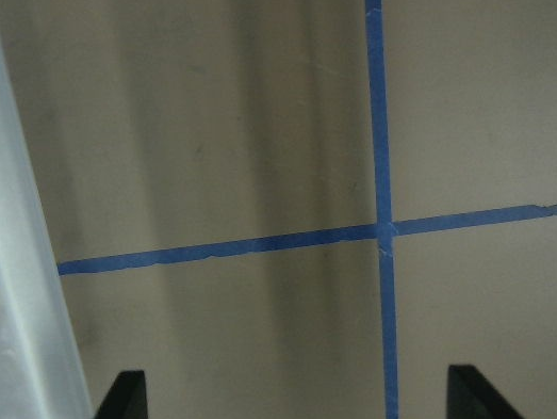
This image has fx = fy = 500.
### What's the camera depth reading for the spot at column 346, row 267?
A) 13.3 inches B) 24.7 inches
A

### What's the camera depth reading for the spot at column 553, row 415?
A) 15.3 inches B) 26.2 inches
A

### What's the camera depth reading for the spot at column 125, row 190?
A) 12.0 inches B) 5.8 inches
A

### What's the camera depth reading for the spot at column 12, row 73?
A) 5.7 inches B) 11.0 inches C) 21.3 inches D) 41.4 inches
B

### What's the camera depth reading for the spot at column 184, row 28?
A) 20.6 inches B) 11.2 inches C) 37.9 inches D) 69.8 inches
B

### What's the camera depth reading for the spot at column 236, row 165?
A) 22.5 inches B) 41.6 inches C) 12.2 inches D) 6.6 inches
C

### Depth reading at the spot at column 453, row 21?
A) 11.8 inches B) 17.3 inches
A

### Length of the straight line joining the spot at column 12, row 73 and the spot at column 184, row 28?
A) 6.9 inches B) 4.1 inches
B

